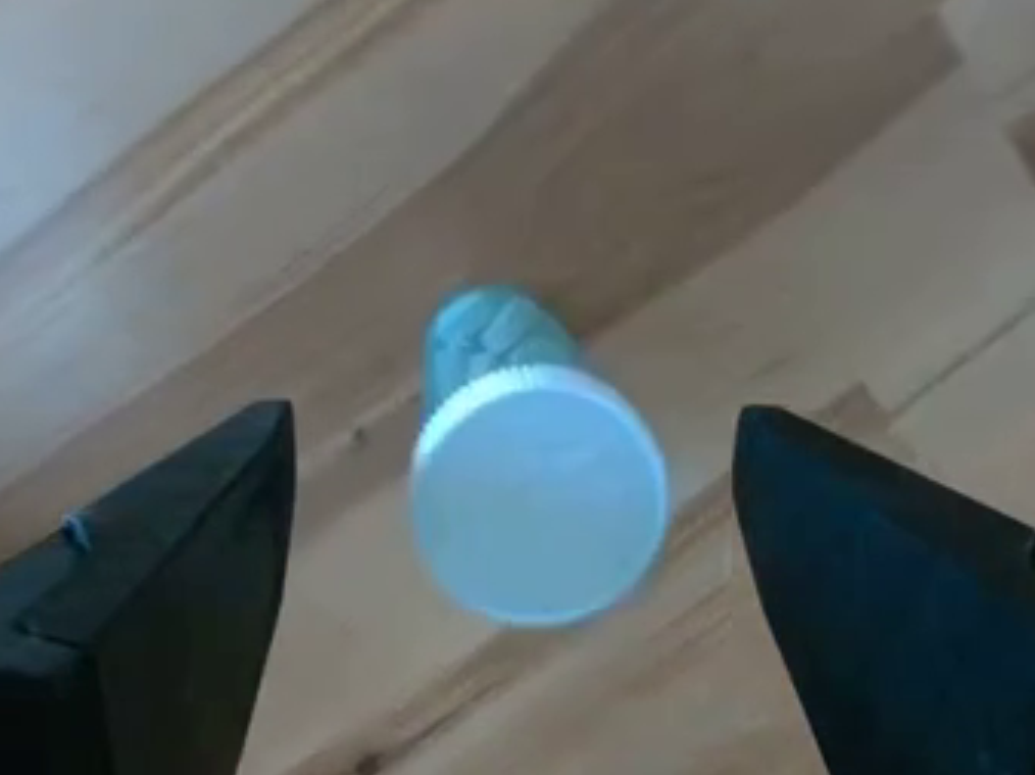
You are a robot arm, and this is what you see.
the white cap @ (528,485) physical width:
2.5 cm
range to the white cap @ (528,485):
9.8 cm
